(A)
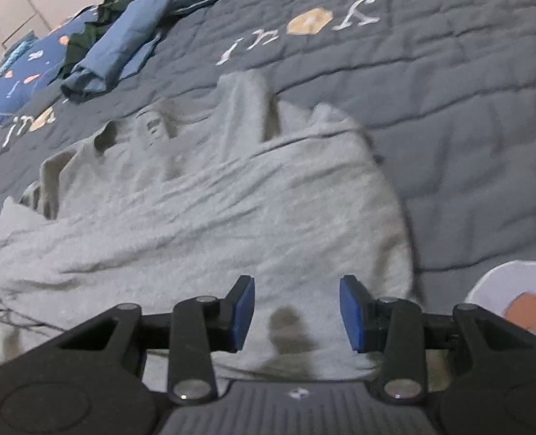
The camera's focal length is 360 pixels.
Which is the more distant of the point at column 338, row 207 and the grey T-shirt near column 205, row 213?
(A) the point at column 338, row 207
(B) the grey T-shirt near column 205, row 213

B

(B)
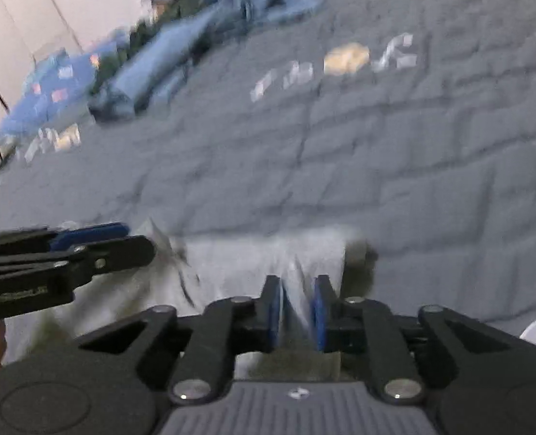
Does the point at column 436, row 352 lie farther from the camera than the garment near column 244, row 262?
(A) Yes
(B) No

B

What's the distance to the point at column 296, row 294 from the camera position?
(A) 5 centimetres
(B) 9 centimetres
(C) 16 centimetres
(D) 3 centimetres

C

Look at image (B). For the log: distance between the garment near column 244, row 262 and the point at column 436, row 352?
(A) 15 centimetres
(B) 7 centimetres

A

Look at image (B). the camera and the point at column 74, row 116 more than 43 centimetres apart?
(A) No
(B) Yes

B

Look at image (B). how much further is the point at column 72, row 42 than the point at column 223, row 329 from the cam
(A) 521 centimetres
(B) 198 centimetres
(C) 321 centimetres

B

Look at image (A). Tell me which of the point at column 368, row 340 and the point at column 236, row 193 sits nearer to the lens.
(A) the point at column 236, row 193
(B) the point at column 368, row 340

B

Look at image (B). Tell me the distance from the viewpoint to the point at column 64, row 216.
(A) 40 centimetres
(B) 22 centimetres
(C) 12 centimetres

A

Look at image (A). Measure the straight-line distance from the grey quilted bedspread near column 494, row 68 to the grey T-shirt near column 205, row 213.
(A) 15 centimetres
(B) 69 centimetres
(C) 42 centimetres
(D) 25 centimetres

D

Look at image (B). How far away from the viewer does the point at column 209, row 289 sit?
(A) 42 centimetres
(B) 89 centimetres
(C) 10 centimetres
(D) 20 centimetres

D

